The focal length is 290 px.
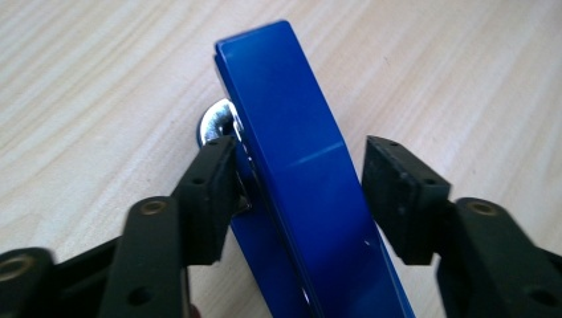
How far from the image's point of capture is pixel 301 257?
8.5cm

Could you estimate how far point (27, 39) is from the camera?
141 mm

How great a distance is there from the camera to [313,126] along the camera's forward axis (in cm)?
8.6

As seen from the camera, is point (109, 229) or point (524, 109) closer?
point (109, 229)

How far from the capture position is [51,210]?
0.123 m

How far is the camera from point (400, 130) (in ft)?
0.461

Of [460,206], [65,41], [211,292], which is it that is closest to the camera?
[460,206]

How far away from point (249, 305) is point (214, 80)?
10.3cm

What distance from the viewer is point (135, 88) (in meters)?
0.138

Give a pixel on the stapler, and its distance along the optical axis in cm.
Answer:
(292, 125), 8.5 cm

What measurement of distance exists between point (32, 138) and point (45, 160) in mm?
13

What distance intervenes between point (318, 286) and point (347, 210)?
0.024 metres

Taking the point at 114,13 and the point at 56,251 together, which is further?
the point at 114,13

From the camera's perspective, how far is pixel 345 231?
8.7cm

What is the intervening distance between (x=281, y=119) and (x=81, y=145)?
0.102 metres

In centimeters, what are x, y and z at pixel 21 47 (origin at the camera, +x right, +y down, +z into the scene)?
(-12.7, -5.5, 14.0)

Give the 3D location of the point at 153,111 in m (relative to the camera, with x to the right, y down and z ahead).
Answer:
(-0.061, -0.022, 0.136)

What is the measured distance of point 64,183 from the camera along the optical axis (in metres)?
0.126
